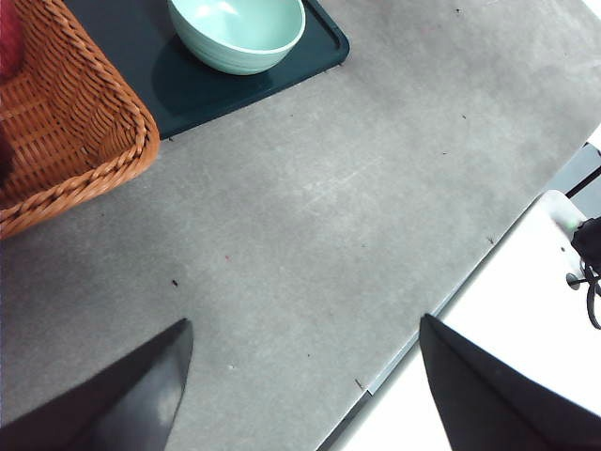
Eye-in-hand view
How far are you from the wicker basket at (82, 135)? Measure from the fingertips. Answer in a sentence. The wicker basket sits 26.6 cm from the gripper's fingertips.
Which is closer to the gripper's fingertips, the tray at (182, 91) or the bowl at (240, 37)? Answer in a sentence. Considering the tray at (182, 91) and the bowl, the one nearest the gripper tips turns out to be the tray.
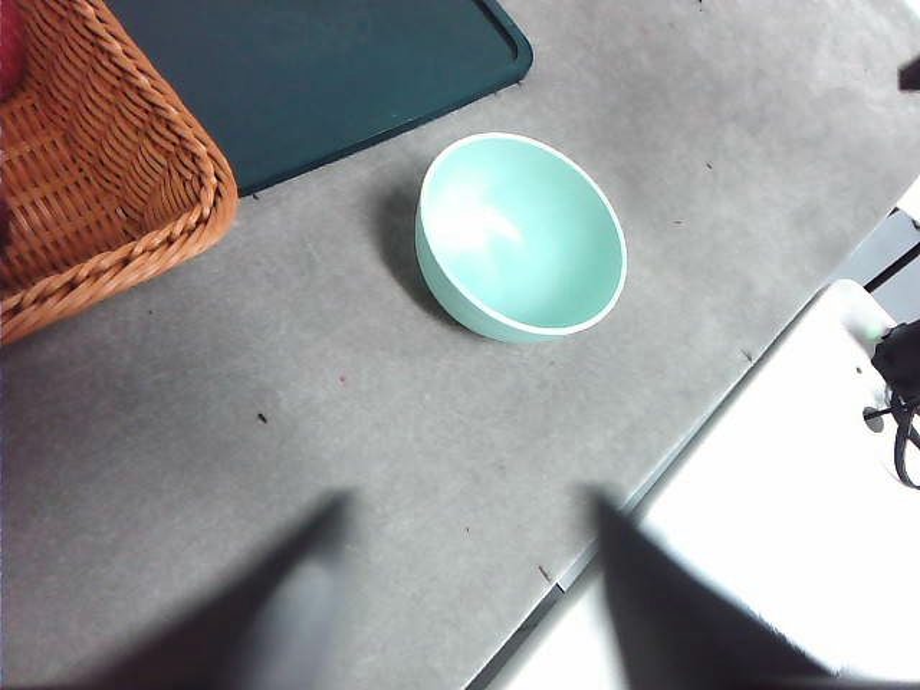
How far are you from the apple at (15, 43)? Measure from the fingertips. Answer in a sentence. The apple at (15, 43) sits 28.8 cm from the gripper's fingertips.
